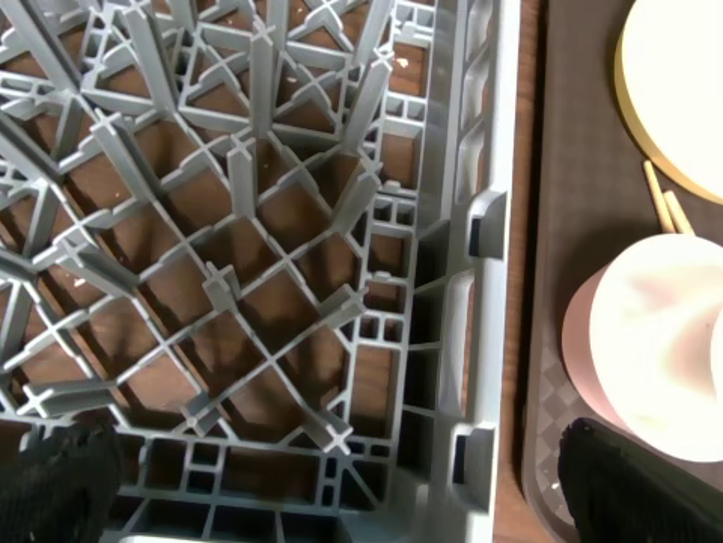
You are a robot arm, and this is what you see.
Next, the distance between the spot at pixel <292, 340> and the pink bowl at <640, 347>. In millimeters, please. That's roughly 176 millimeters.
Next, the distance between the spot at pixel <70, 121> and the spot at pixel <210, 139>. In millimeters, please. That's roughly 76 millimeters.
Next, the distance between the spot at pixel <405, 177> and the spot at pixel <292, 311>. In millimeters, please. That's roughly 108 millimeters.
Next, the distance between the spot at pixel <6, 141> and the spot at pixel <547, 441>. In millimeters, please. That's roughly 319 millimeters.
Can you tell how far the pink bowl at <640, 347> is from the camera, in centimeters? Looks like 24.6 centimeters.
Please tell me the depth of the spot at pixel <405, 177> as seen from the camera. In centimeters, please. It's 30.4 centimeters away.
